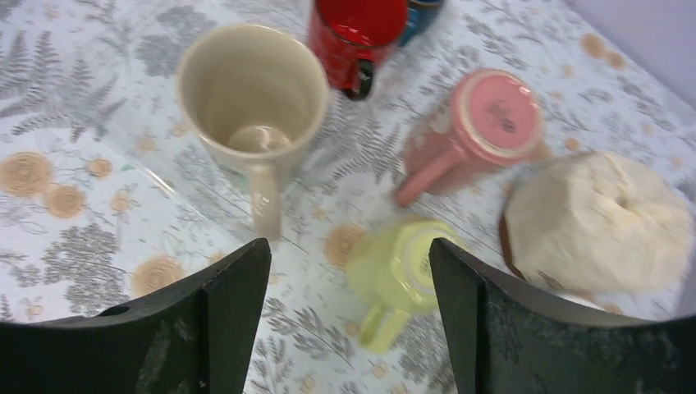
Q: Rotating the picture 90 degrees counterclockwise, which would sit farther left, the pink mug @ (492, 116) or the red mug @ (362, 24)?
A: The red mug.
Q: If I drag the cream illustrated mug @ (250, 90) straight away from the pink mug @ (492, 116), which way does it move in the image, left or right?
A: Left.
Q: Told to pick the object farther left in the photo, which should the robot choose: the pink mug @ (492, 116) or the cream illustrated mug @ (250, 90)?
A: The cream illustrated mug.
